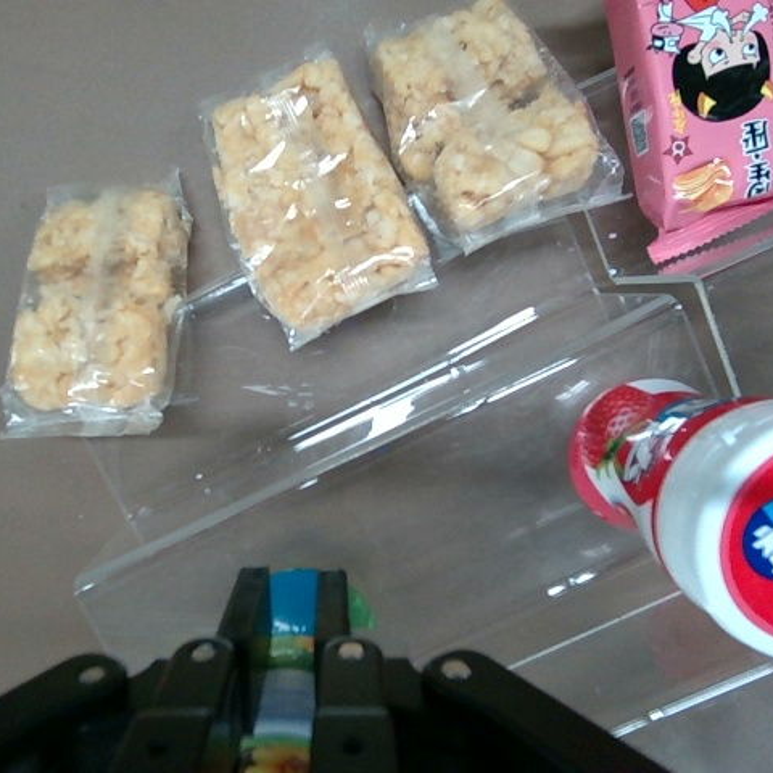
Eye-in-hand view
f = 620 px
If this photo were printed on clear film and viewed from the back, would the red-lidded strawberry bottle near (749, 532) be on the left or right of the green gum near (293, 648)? Left
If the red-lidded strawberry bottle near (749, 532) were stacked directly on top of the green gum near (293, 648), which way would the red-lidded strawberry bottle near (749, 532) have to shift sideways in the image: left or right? Left
